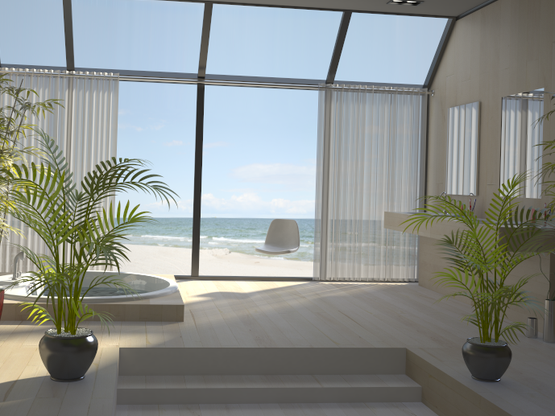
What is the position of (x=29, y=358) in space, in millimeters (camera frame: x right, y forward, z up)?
(-1410, 4015, -856)

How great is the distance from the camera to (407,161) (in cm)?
775

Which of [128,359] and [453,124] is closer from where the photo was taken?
[128,359]

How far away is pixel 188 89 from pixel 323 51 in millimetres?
3479

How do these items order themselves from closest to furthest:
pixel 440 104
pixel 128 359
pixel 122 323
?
1. pixel 128 359
2. pixel 122 323
3. pixel 440 104

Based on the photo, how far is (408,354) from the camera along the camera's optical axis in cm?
467

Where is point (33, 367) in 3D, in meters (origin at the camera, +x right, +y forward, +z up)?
(-1.32, 3.83, -0.86)

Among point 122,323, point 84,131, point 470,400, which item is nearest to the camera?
point 470,400

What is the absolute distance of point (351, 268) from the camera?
768 centimetres

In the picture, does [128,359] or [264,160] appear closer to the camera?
[128,359]

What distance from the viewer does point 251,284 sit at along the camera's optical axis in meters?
7.28

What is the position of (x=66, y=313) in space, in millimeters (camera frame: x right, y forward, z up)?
(-1517, 5079, -758)

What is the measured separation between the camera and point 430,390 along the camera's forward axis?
170 inches

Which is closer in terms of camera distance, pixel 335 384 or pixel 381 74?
pixel 335 384

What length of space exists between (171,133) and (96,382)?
14233 mm

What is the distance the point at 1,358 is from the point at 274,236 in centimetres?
369

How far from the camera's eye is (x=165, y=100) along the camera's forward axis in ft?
57.1

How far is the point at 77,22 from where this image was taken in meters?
16.6

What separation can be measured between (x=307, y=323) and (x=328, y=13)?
1360 centimetres

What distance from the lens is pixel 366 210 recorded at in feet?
25.1

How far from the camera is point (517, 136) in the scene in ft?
19.8

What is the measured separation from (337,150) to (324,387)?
12.1ft

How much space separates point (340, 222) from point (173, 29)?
36.9ft
